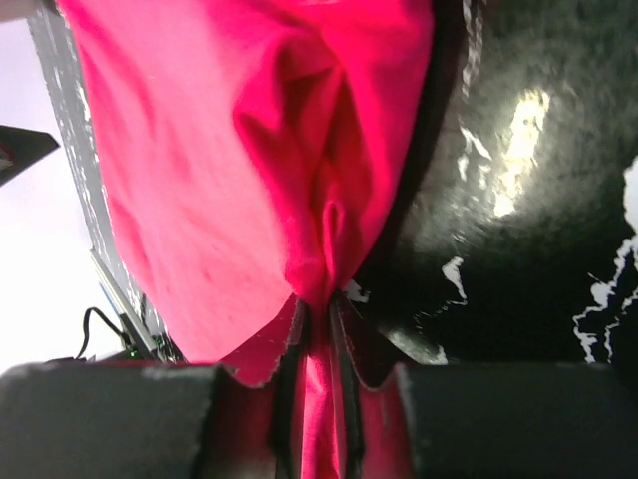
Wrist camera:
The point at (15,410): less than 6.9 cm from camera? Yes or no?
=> yes
